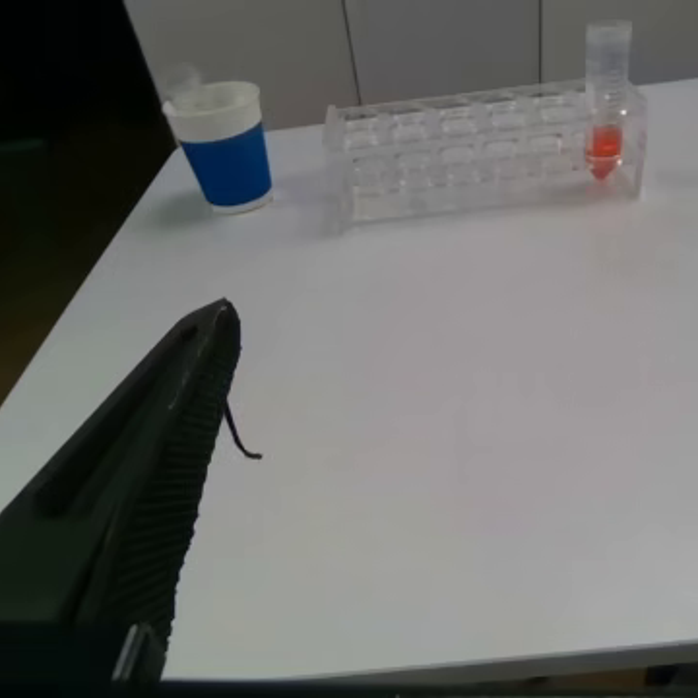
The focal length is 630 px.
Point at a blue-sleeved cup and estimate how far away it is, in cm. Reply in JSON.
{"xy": [212, 113], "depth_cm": 48.0}
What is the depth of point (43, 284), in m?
2.011
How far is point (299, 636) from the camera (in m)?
0.256
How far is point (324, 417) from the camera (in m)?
0.346
